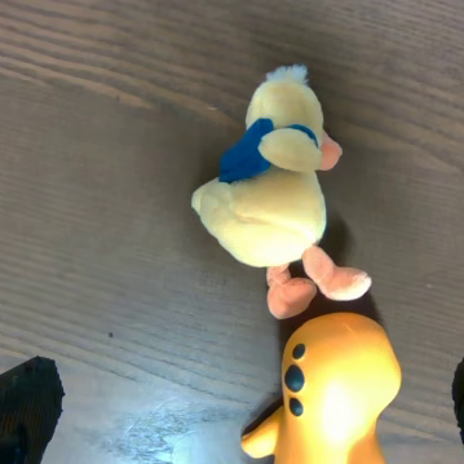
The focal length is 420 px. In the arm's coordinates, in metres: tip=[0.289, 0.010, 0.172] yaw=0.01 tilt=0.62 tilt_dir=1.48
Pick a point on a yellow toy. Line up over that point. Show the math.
Yellow toy: at (259, 206)
Spot straight below the gripper: (231, 329)
Error right in the image ≈ 0.012 m
Error up in the image ≈ 0.068 m
Image right, in the arm's axes = (cos(yaw), sin(yaw)) = (cos(0.01), sin(0.01)) = (1.000, 0.010)
Image up, in the arm's axes = (-sin(yaw), cos(yaw)) = (-0.010, 1.000)
Move = error right · image right + error up · image up = 0.012 · (1.000, 0.010) + 0.068 · (-0.010, 1.000) = (0.011, 0.068) m
Target = tip + move = (0.289, 0.010) + (0.011, 0.068) = (0.300, 0.078) m
Distance to move = √(0.011² + 0.068²) = 0.069 m
Lined up before moving (within 0.02 m)? 0.069 ≥ 0.02, so no
